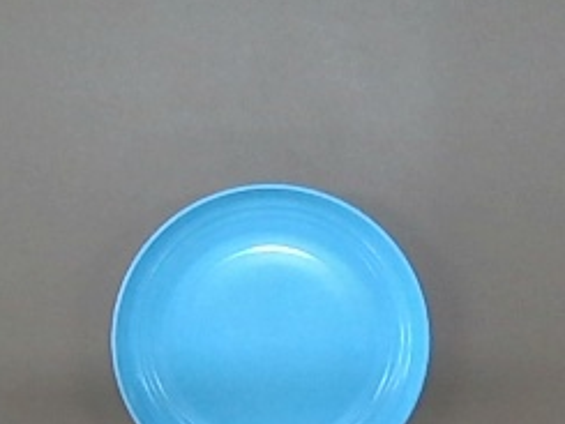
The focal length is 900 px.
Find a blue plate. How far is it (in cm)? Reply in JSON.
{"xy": [268, 316], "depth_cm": 57.5}
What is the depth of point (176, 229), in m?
0.552
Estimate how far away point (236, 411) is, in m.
0.582
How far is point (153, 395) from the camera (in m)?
0.573
